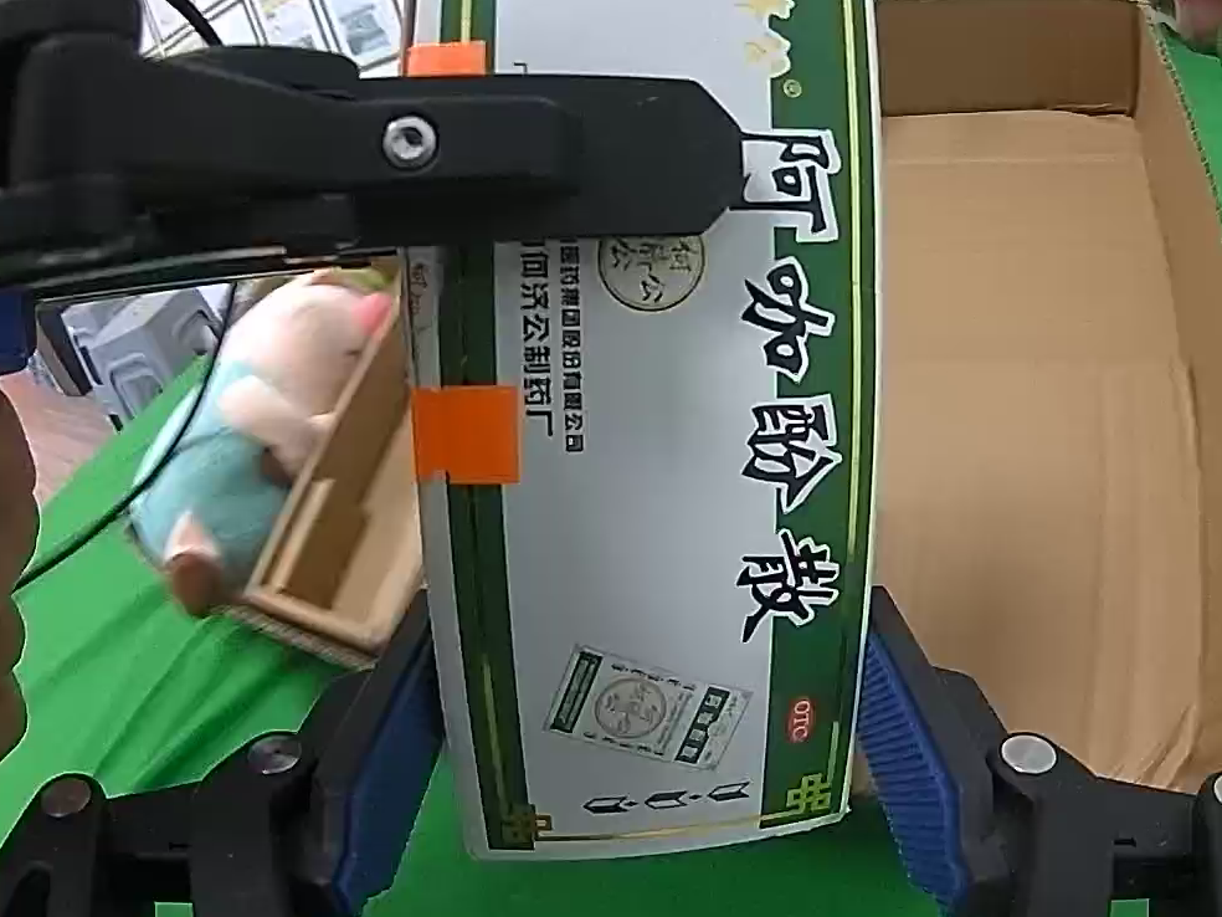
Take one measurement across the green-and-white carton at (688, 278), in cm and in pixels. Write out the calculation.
Actual size ≈ 6.2 cm
Opposite edges: (409, 280), (878, 278)
Apparent size = √((878 − 409)² + (280 − 278)²) = 469 px
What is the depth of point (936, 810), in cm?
7.3
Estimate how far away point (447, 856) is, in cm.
22.9
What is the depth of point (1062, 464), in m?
0.233
